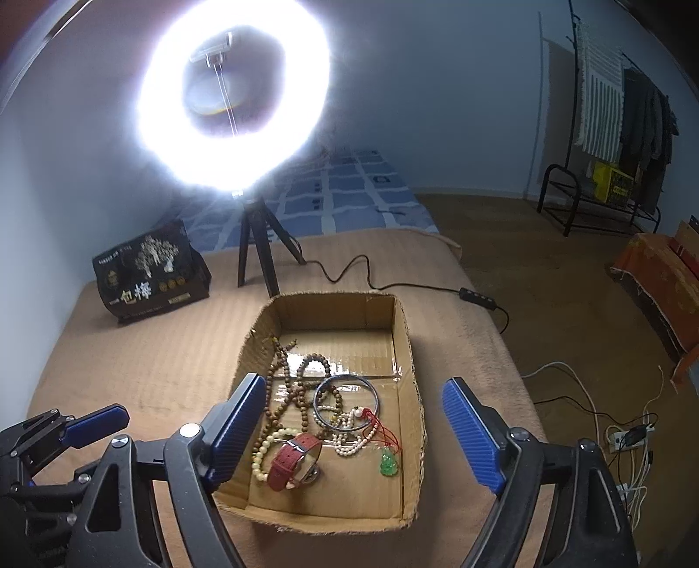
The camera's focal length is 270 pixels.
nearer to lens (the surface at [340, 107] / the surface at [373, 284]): the surface at [373, 284]
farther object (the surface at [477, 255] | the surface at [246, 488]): the surface at [477, 255]
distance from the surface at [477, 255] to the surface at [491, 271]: 13.0 cm
